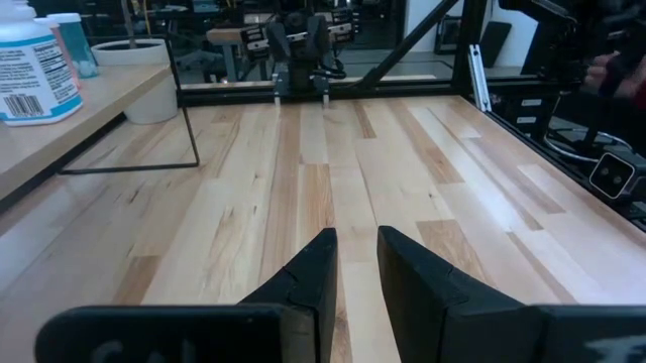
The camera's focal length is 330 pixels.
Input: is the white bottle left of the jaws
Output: Yes
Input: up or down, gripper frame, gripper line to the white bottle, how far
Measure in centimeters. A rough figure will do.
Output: 3 up
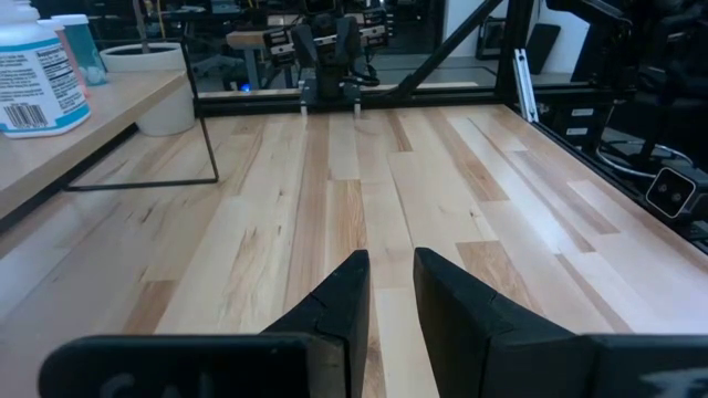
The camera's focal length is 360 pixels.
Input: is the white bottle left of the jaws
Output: Yes
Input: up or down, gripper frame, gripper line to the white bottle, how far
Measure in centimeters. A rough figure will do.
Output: 3 up
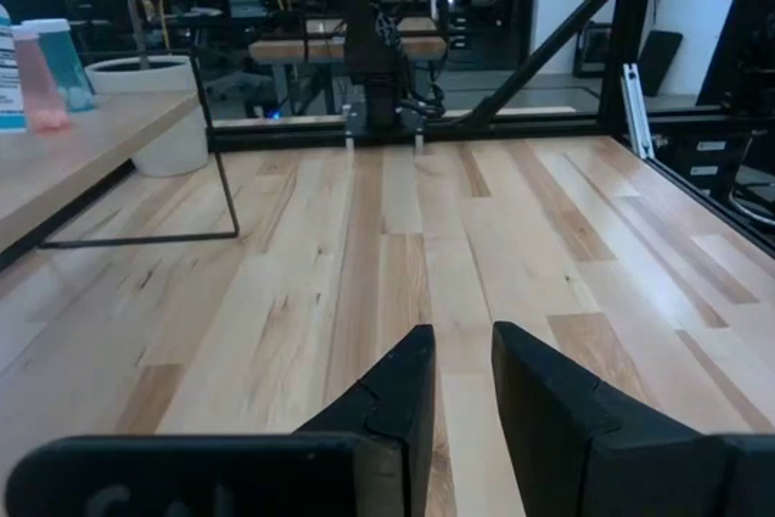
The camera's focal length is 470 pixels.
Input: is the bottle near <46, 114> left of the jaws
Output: Yes
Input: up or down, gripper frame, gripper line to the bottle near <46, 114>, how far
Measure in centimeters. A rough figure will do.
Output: 4 up
